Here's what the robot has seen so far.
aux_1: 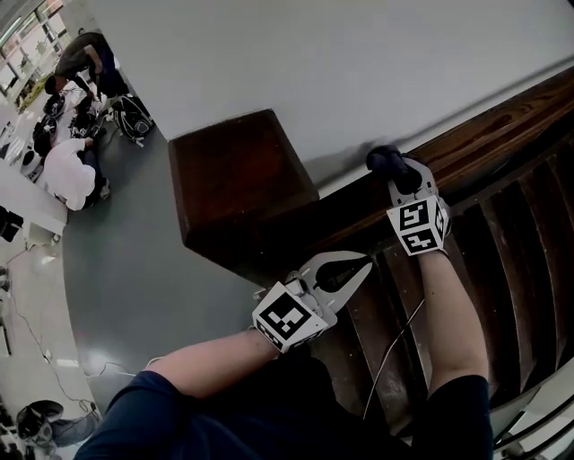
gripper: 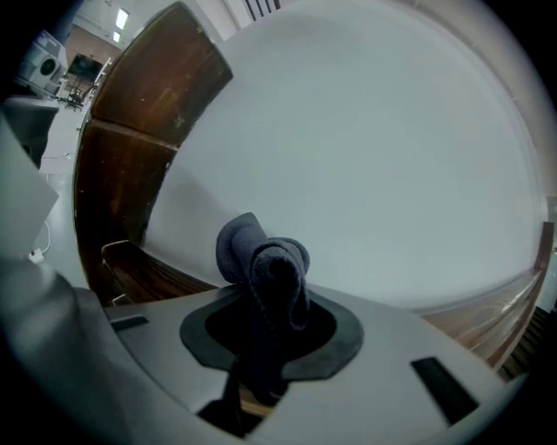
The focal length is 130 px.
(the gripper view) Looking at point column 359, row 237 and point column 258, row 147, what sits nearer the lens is point column 359, row 237.
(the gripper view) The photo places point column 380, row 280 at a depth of 11.8 cm.
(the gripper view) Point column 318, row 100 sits 13.1 cm from the camera.
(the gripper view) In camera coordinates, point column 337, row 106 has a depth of 12.8 cm.
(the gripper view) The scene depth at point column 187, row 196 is 15.8 cm.
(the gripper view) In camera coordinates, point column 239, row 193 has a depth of 14.5 cm.
